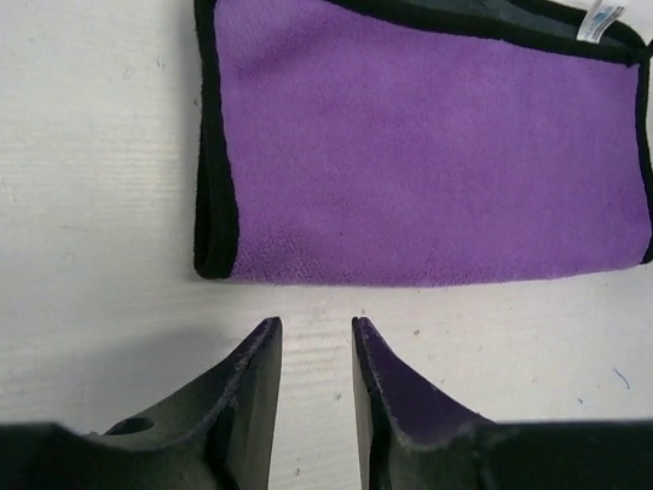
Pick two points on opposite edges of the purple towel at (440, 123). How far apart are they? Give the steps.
Real size ≈ 13.4 cm
Edges: (430, 285), (447, 12)
Size in the image = √((447 − 430)² + (285 − 12)²) = 274 px
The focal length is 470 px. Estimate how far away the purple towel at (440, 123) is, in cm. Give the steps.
Distance from the camera = focal length × real size ÷ size in the image = 470 × 13.4 ÷ 274 = 23.0 cm
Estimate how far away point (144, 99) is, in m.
0.171
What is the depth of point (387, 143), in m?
0.219
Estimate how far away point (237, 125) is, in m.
0.180
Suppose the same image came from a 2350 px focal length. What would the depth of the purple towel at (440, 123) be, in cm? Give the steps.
Distance from the camera = focal length × real size ÷ size in the image = 2350 × 13.4 ÷ 274 = 114.9 cm
